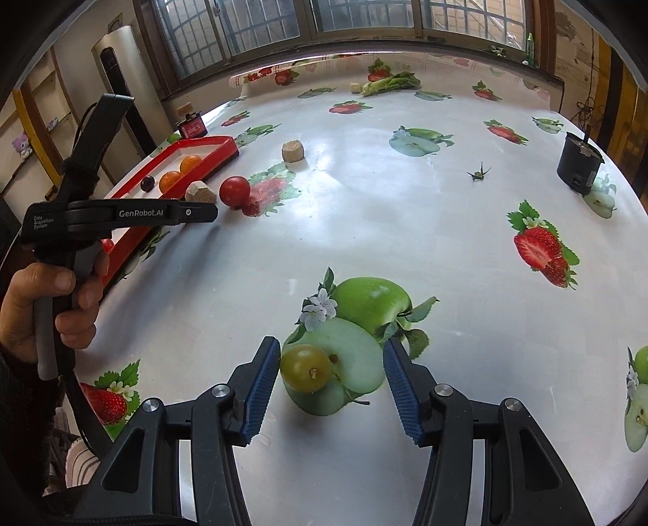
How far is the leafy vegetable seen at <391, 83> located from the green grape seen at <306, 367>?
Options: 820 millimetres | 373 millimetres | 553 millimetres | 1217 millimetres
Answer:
553 millimetres
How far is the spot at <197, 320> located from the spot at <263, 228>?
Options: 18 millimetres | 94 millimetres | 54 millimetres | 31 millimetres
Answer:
94 millimetres
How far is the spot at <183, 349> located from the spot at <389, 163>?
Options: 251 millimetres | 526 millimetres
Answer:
251 millimetres
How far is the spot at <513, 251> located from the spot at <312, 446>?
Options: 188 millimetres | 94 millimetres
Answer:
188 millimetres
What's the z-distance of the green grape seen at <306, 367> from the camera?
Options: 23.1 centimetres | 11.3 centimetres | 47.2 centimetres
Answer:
11.3 centimetres
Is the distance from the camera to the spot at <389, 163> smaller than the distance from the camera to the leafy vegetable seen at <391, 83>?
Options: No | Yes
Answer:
Yes
